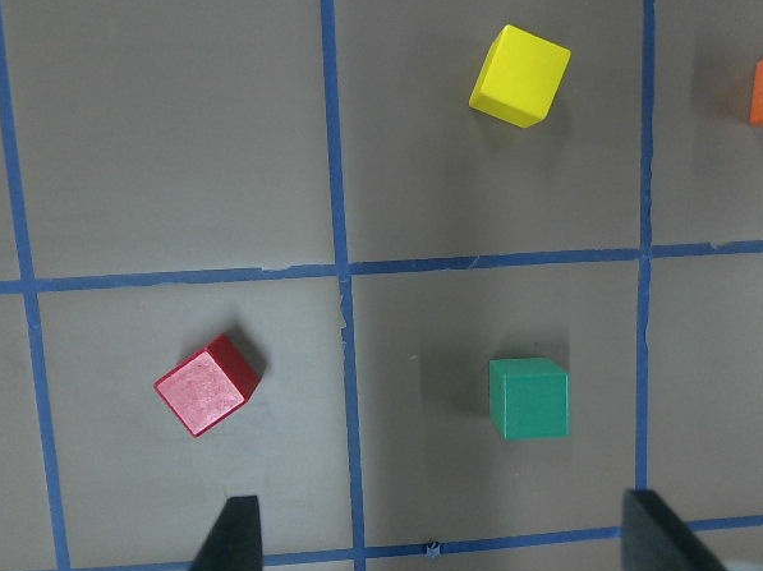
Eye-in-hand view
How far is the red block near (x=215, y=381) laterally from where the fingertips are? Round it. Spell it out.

Left: fourteen centimetres

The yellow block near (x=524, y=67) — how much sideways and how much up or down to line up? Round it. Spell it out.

Right: eight centimetres, up: eighteen centimetres

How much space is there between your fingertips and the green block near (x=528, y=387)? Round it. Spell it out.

Twenty-nine centimetres

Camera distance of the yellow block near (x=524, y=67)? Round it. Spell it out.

Forty centimetres

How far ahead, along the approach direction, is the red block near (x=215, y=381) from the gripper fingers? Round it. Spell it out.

Twenty-five centimetres

